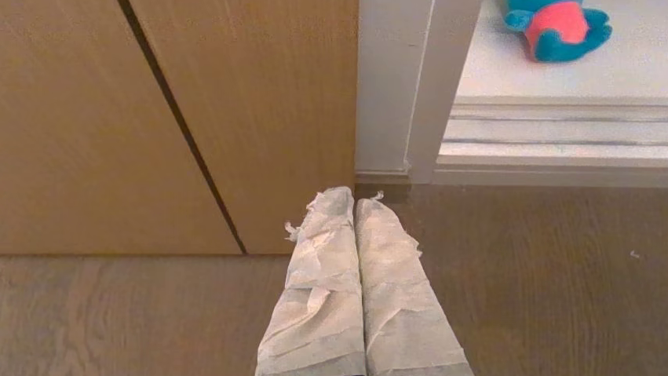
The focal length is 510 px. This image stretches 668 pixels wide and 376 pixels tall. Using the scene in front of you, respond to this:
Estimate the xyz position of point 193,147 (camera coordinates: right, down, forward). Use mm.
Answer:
(-141, -40, 507)

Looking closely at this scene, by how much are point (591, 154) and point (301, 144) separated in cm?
48.8

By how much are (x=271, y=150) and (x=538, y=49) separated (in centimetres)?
48.7

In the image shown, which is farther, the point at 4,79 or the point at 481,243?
the point at 481,243

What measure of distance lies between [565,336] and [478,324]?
11.8cm

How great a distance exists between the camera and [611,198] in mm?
816

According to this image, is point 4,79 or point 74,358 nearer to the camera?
point 4,79

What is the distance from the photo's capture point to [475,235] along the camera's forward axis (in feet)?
2.586

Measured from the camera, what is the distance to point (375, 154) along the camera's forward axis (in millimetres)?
733

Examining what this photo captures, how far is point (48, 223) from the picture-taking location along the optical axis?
65.9 cm

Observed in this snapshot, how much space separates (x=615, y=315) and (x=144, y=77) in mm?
687

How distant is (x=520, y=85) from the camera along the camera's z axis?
0.820 m

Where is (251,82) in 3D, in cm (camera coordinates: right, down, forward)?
(-6.8, -8.6, 42.2)

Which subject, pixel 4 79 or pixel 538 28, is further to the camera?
pixel 538 28

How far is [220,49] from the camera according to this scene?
39.0cm

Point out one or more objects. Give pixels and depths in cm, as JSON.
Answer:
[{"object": "brown wooden side panel", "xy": [34, 98], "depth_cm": 43.3}, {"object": "red belly", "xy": [550, 12], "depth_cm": 79.0}]

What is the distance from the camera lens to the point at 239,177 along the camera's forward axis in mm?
558

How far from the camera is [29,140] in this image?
0.487 m
